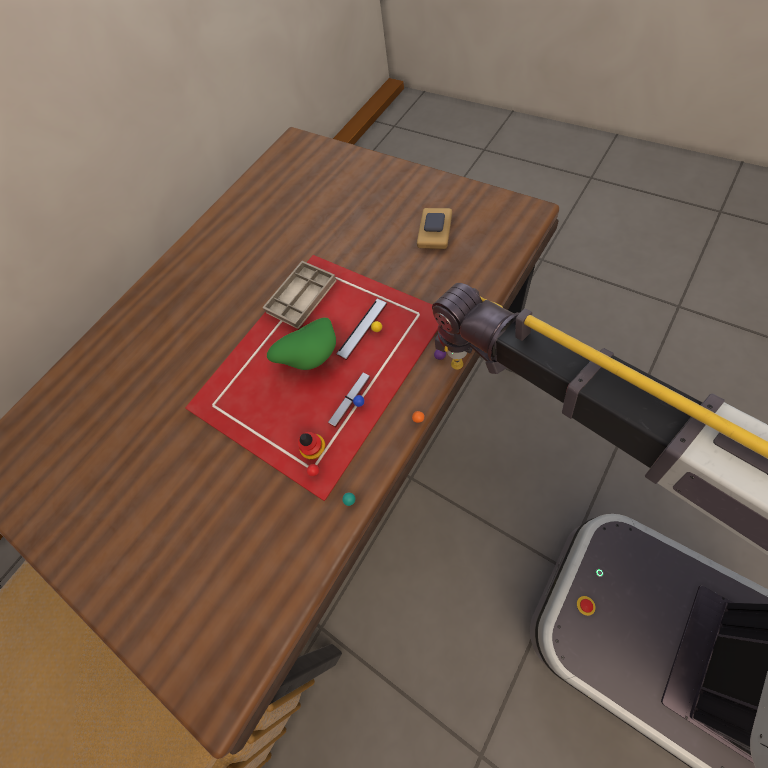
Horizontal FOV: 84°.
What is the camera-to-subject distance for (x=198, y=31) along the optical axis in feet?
5.495

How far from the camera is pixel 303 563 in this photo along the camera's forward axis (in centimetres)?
82.2

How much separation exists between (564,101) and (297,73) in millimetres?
1426

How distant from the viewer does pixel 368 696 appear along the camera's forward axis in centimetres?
136.3

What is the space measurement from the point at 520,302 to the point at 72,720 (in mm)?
1646

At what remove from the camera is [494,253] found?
108.7cm

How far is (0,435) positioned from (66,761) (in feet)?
2.527

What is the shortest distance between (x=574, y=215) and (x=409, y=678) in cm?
210.1

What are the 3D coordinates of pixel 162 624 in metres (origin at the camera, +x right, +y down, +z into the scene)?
(-0.419, 0.455, 0.810)

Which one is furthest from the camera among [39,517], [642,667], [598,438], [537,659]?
[598,438]

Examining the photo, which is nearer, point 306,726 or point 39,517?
point 39,517

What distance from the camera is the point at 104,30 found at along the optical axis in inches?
56.19

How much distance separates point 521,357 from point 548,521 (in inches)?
43.92

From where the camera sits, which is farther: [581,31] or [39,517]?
[581,31]

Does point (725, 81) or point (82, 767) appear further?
point (725, 81)

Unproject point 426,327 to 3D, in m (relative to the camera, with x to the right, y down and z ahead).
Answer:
(0.100, -0.133, 1.011)

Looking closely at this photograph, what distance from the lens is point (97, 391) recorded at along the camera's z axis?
1.074 metres

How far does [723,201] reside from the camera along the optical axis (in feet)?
6.611

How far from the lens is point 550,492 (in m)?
1.555

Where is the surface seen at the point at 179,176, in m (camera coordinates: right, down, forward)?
(-0.891, -0.905, 1.866)

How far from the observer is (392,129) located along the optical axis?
2.604 meters

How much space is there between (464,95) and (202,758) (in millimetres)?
3199

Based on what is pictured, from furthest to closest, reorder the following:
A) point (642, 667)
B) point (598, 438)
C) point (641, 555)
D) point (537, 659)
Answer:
1. point (598, 438)
2. point (537, 659)
3. point (641, 555)
4. point (642, 667)
